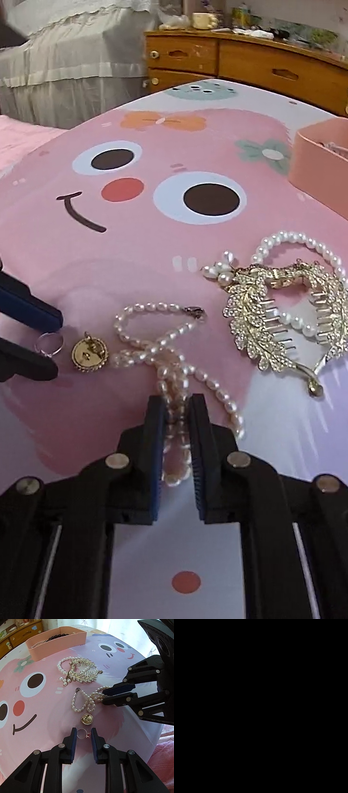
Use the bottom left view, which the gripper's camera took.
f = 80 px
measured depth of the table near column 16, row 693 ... 13.5 cm.
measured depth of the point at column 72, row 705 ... 14.1 cm.
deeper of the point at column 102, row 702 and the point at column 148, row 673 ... The point at column 102, row 702.
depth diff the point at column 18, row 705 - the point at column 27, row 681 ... -2.2 cm.
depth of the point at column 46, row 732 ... 12.0 cm.
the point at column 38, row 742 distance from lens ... 11.1 cm.
